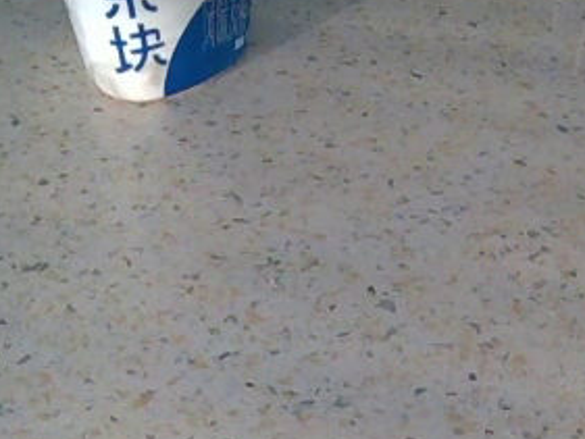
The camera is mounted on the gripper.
Looking at this photo, what's the depth of pixel (329, 271) in mm?
236mm.
Pixel (329, 271) to pixel (134, 9), how far in mm?
107mm.
Of the two, pixel (384, 377) and pixel (377, 84), which one is farther back?
Pixel (377, 84).
Answer this for the image: pixel (436, 379) closer to the camera than pixel (350, 186)?
Yes.
Depth to pixel (134, 9), please. In mm, please.
270mm.
Tell me the distance from the viewpoint to pixel (315, 111). In mm, please.
296mm.
